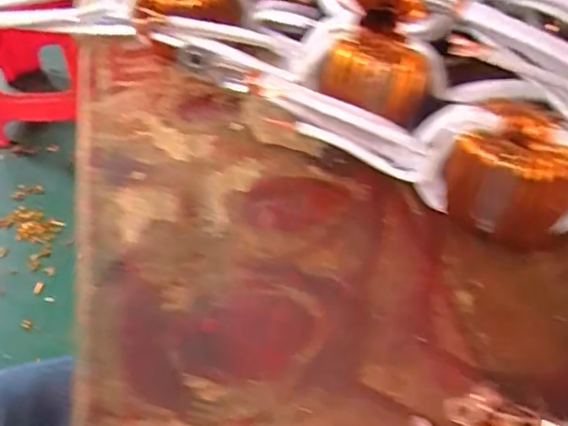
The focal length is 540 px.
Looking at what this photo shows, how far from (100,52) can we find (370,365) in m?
0.35

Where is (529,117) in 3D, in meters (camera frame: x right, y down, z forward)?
(0.140, -0.054, 0.297)

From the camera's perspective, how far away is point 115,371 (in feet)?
0.86

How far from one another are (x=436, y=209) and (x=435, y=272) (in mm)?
49

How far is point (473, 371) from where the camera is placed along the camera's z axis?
0.26 m

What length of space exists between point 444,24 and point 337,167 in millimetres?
115

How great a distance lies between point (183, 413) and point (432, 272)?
151mm

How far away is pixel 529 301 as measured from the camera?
28.7 cm

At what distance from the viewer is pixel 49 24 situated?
41.3cm

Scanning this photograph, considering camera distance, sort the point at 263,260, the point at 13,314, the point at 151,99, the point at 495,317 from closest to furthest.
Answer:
1. the point at 495,317
2. the point at 263,260
3. the point at 151,99
4. the point at 13,314

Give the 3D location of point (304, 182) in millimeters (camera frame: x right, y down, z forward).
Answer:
(14, -20, 351)

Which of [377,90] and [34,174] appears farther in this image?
[34,174]

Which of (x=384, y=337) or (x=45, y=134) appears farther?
(x=45, y=134)

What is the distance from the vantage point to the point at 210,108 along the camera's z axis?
1.349ft

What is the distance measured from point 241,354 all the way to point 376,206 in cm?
12.6

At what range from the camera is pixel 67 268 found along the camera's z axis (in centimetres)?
122.7

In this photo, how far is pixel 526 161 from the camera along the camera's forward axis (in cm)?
27.1

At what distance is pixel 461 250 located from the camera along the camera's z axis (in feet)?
1.01

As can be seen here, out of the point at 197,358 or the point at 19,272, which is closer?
the point at 197,358

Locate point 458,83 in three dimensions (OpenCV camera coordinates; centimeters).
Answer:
(11.7, -8.7, 35.1)

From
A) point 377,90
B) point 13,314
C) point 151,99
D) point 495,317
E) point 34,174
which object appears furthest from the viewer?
point 34,174

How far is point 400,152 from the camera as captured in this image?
0.31 m

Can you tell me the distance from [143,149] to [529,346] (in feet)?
0.88
